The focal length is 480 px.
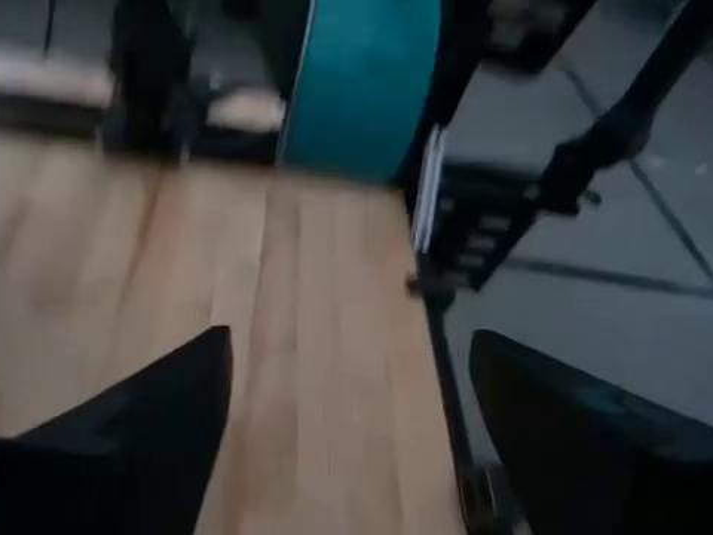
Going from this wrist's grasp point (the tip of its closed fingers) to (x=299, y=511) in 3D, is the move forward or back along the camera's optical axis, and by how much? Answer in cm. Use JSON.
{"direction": "forward", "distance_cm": 27.7}

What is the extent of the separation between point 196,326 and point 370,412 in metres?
0.192

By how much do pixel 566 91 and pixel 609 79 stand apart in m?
0.475

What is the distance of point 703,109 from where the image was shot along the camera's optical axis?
3743mm

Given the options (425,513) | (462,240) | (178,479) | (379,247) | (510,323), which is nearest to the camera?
(178,479)

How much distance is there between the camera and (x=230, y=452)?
0.402m

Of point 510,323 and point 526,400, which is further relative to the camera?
point 510,323

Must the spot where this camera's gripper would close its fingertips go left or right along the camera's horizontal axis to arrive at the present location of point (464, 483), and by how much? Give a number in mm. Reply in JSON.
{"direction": "right", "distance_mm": 92}

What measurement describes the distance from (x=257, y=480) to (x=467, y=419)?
216mm

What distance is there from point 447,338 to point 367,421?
0.148 metres

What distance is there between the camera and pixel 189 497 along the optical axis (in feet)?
0.251

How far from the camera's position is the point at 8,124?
582mm

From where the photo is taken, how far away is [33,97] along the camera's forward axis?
2.049 feet

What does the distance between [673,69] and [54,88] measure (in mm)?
822

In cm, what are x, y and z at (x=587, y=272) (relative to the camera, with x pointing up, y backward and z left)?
(-2.3, -212.7, -98.1)

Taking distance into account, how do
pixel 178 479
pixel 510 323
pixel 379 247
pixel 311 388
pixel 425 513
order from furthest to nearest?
pixel 510 323 > pixel 379 247 > pixel 311 388 > pixel 425 513 > pixel 178 479

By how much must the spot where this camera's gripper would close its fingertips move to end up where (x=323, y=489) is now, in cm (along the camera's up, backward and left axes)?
(-16.8, -29.4, 3.0)

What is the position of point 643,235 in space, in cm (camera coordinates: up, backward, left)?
(15.5, -244.3, -139.4)

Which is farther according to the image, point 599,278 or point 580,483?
point 599,278

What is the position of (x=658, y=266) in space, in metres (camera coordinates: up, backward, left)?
(0.003, -2.301, -1.380)

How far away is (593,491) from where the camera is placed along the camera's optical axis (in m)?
0.072

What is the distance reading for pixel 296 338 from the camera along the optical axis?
49.6 cm

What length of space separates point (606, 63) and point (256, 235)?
4.011 m

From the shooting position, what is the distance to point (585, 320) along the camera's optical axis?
1.927m

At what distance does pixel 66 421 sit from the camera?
2.35 inches

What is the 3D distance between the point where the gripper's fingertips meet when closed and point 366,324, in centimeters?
42.5

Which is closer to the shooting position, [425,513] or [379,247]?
[425,513]
